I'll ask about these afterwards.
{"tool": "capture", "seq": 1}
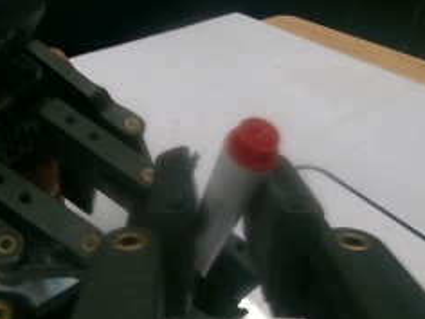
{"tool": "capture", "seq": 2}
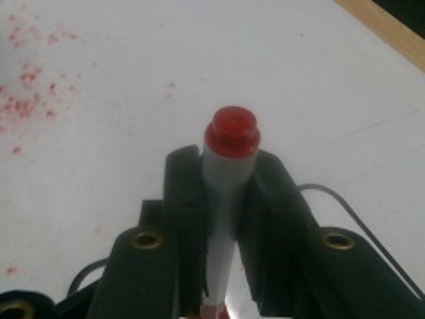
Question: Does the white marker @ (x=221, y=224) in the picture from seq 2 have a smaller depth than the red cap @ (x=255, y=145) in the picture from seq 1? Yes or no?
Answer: no

